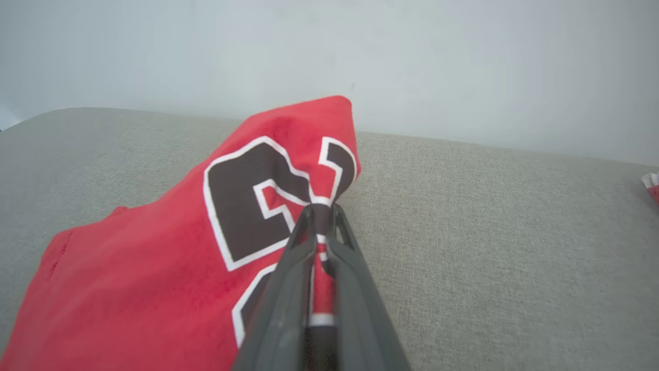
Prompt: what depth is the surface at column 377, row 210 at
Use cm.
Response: roughly 20.4 centimetres

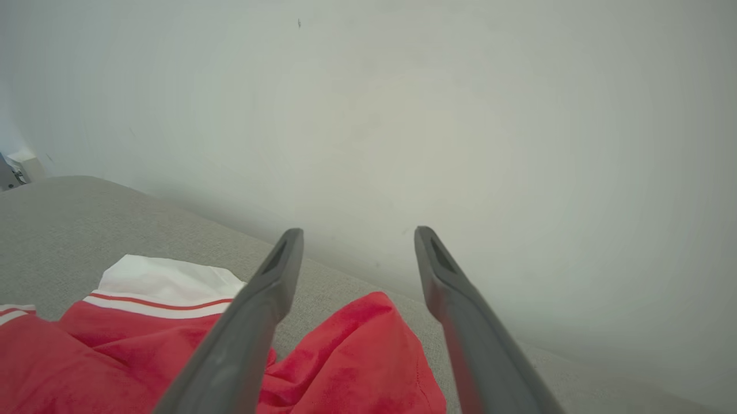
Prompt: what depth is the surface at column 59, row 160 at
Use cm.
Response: roughly 71.3 centimetres

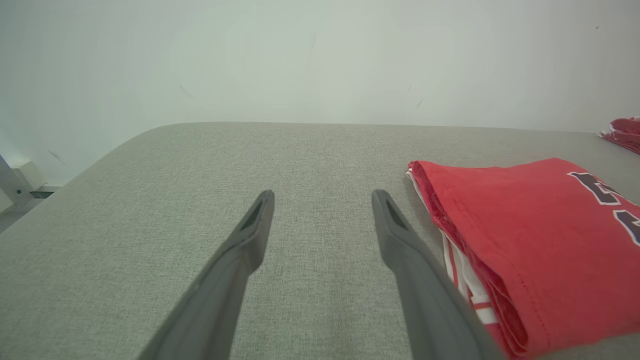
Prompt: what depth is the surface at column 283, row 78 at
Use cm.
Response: roughly 58.9 centimetres

